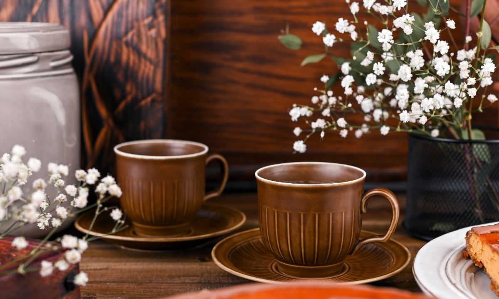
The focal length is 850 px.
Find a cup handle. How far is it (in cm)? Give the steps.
Location: (394, 217)
Endpoints: (352, 254), (387, 189)
Apparent span = sqrt((387 - 352)**2 + (254 - 189)**2) = 74 px
Actual span ~ 5.4 cm
Depth = focal length * actual span / apparent span = 850 * 5.4 / 74 = 62.0 cm
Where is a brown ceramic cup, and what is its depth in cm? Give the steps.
Location: (314, 216)
Endpoints: (259, 215), (397, 216)
Apparent span = sqrt((397 - 259)**2 + (216 - 215)**2) = 138 px
Actual span ~ 9.9 cm
Depth = focal length * actual span / apparent span = 850 * 9.9 / 138 = 61.0 cm
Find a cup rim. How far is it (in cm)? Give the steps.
Location: (310, 185)
Endpoints: (254, 174), (365, 175)
Apparent span = sqrt((365 - 254)**2 + (175 - 174)**2) = 111 px
Actual span ~ 8.1 cm
Depth = focal length * actual span / apparent span = 850 * 8.1 / 111 = 62.0 cm
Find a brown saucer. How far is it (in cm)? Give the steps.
Location: (265, 269)
Endpoints: (211, 255), (407, 264)
Apparent span = sqrt((407 - 211)**2 + (264 - 255)**2) = 196 px
Actual span ~ 14.9 cm
Depth = focal length * actual span / apparent span = 850 * 14.9 / 196 = 64.6 cm
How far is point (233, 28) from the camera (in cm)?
83.0
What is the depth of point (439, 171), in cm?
69.6
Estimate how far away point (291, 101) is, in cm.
84.4
